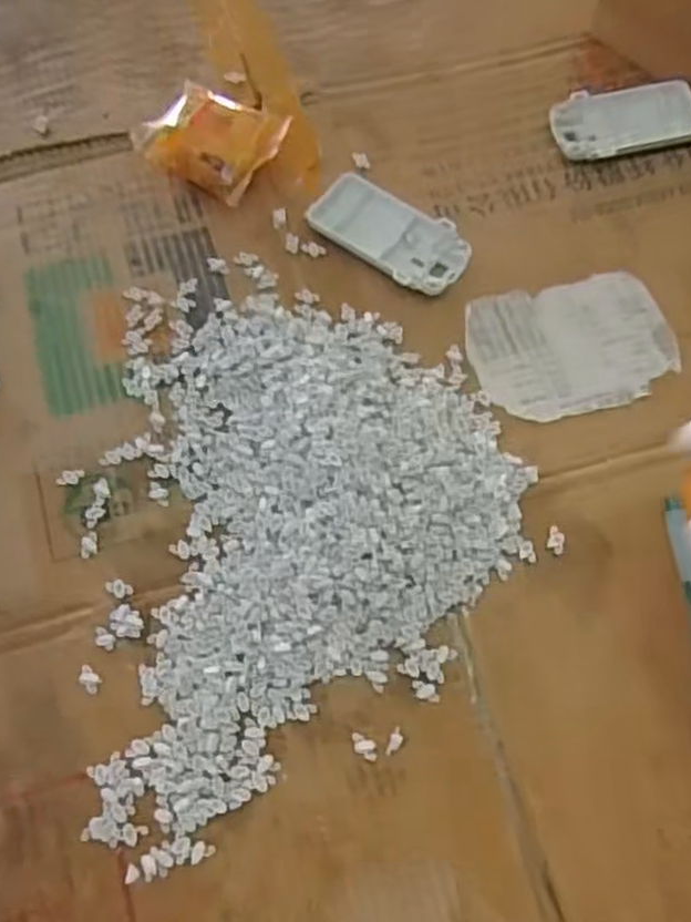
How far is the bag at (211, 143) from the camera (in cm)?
51.2
